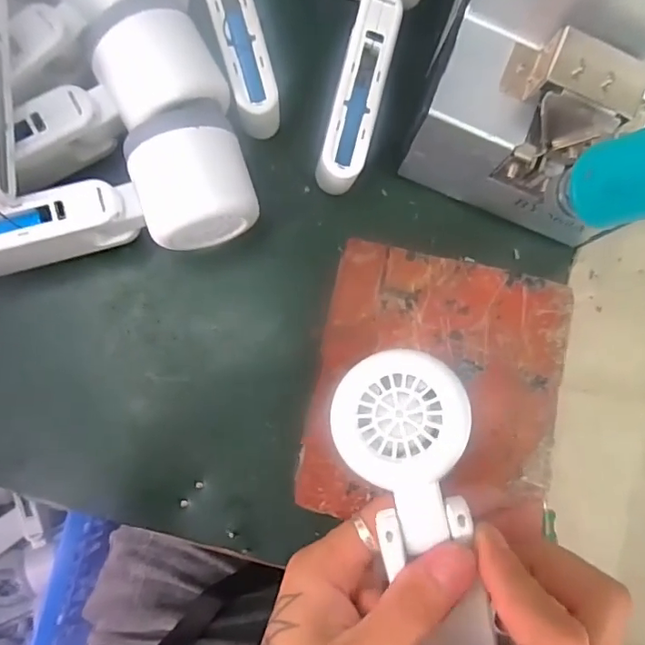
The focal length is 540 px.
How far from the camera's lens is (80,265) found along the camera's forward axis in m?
0.312

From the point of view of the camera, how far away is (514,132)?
262 millimetres

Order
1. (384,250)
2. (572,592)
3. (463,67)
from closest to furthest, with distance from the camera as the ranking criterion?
1. (572,592)
2. (463,67)
3. (384,250)

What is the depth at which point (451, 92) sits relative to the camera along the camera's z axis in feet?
0.860

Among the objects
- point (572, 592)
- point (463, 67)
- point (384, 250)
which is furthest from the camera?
point (384, 250)

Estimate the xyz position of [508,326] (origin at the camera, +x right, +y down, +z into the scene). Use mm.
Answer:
(101, 3, 288)

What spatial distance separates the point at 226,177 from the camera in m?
0.288

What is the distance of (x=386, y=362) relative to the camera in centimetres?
22.7

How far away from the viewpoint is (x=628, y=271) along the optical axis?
0.342 m

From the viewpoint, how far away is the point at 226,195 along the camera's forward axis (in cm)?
29.0

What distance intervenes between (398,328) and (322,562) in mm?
123

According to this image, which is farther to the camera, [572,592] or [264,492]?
[264,492]

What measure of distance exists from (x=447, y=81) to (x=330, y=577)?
233mm

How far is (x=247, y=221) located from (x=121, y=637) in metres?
0.351

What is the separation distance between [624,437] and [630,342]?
6.1cm

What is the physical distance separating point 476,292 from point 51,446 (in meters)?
0.244

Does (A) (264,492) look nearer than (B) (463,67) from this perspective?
No

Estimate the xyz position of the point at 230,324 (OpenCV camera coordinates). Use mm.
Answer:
(-53, 3, 319)

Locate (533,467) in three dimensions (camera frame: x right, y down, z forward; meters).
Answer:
(0.113, 0.078, 0.277)

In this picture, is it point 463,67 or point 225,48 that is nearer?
point 463,67

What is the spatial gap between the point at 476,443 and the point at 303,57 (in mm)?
244

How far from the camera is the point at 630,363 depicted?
13.07 inches

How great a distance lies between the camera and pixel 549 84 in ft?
0.799
